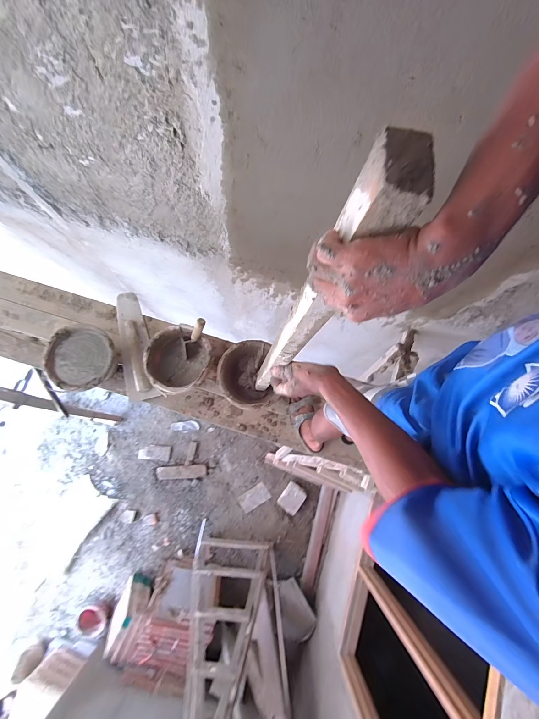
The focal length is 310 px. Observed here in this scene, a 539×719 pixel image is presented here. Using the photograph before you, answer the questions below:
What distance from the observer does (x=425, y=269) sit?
0.234m

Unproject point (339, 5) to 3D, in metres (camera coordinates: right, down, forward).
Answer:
(0.100, -0.502, 0.433)

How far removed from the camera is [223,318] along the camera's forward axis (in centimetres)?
215.2

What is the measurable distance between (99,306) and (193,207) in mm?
632

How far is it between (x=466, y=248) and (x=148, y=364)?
3.561 feet

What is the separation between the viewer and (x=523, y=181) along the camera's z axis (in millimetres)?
199

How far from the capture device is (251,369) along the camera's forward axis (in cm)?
118.0

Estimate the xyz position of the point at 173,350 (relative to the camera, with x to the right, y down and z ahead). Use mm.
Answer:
(-376, -37, 1199)

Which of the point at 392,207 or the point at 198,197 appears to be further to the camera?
the point at 198,197

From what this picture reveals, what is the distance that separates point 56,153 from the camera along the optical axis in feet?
3.167

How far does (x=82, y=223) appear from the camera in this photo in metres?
1.348

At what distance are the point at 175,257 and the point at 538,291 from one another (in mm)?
1352

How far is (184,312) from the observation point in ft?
7.235

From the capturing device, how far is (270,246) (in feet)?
3.532

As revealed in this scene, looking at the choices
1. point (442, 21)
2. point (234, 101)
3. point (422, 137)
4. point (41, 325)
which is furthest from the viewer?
point (41, 325)

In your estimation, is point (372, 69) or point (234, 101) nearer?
point (372, 69)

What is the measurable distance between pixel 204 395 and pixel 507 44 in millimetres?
1183

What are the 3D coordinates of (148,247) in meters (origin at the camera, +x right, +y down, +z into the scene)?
(-0.545, -0.504, 1.376)

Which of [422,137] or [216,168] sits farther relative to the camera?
[216,168]

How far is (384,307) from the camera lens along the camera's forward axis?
0.880 ft

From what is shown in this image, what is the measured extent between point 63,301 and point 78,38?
0.964 m

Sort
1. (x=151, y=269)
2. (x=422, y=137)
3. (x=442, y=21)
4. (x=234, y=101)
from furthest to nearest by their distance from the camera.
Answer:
(x=151, y=269) > (x=234, y=101) > (x=442, y=21) > (x=422, y=137)

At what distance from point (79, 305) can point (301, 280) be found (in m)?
0.958
